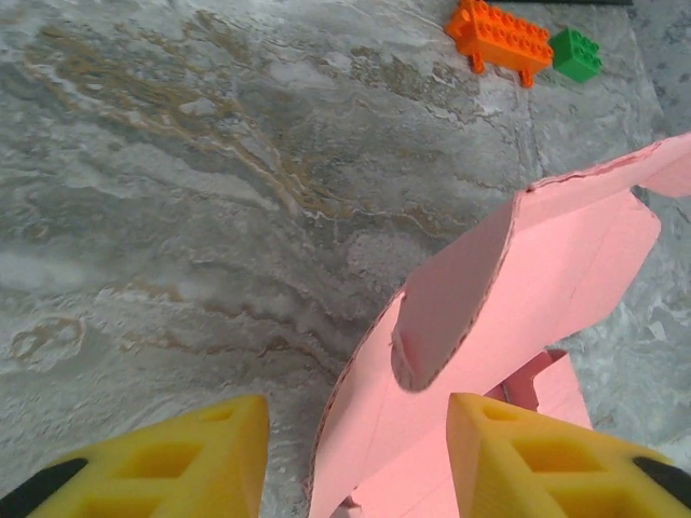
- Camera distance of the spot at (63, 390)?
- Approx. 14.8 centimetres.
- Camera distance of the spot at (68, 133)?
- Approx. 16.3 centimetres.
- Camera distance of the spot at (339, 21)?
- Approx. 25.2 centimetres.
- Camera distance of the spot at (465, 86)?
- Approx. 31.1 centimetres.
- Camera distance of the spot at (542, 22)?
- Approx. 39.6 centimetres.
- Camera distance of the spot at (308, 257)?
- Approx. 21.3 centimetres.
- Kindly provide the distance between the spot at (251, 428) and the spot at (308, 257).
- Approx. 13.7 centimetres.
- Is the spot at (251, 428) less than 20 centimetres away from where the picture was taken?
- Yes.
